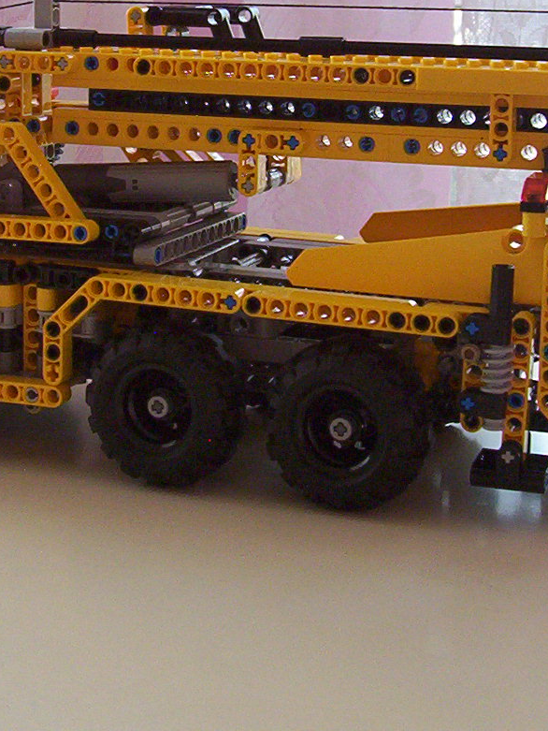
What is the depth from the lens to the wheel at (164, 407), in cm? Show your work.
Edges: (164, 328), (165, 487)
Actual size across the view ≈ 5.4 cm
Size in the image = sqrt((165 - 164)^2 + (487 - 328)^2) = 159 px
Focal length ≈ 1900 px
Distance from the camera = focal length * actual size / size in the image = 1900 * 5.4 / 159 = 64.5 cm
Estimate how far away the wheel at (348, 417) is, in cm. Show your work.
Edges: (348, 344), (348, 510)
Actual size across the view ≈ 5.4 cm
Size in the image = 510 - 344 = 166 px
Distance from the camera = focal length * actual size / size in the image = 1900 * 5.4 / 166 = 61.8 cm
